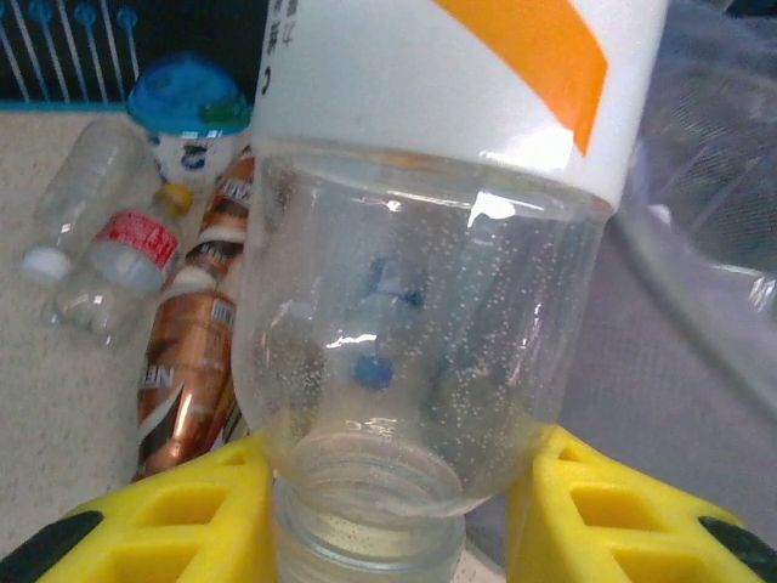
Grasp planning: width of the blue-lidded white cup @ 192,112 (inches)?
Just about 3.6 in.
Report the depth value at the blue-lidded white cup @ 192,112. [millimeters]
397 mm.
